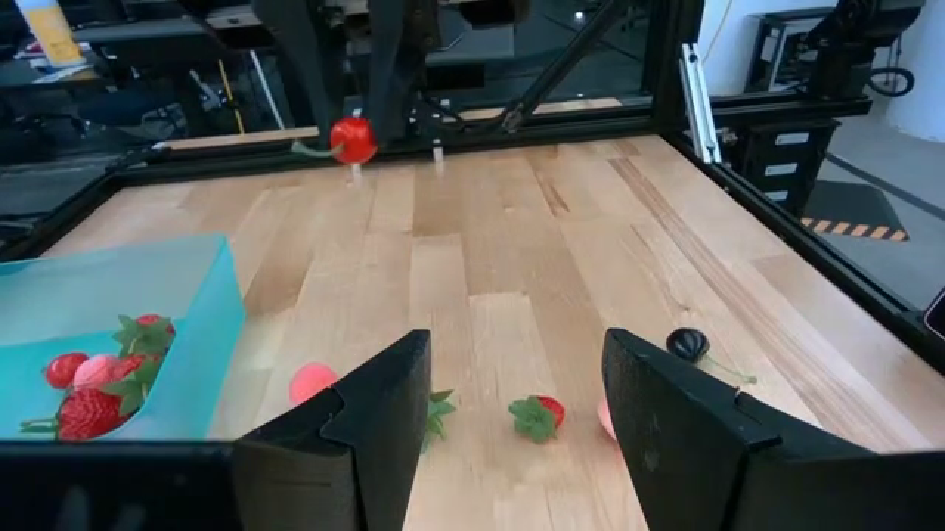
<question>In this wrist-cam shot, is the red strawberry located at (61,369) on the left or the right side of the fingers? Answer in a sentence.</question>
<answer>Compared with the jaws, the red strawberry located at (61,369) is off to the left.</answer>
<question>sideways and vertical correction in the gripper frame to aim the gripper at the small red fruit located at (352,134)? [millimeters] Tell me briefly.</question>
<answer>Shift 76 millimeters to the left and 37 millimeters up.</answer>
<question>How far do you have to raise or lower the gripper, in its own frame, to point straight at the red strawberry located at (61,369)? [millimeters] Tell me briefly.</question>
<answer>It's 115 millimeters down in the gripper's frame.</answer>
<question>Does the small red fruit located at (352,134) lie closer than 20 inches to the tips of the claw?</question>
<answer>Yes.</answer>
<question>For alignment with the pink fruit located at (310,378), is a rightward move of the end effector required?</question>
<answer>No.</answer>
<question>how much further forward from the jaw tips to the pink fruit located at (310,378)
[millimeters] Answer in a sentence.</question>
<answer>Counting only the direction the gripper points, the pink fruit located at (310,378) is ahead of the jaw tips by 152 millimeters.</answer>
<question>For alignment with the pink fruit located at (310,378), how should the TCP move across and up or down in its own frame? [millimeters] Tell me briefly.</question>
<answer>You'd move 111 millimeters to the left and 104 millimeters down.</answer>
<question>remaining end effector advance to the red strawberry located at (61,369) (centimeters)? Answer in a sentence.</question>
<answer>Projected onto the approach axis, the distance from the fingertips to the red strawberry located at (61,369) comes to 17.7 centimeters.</answer>
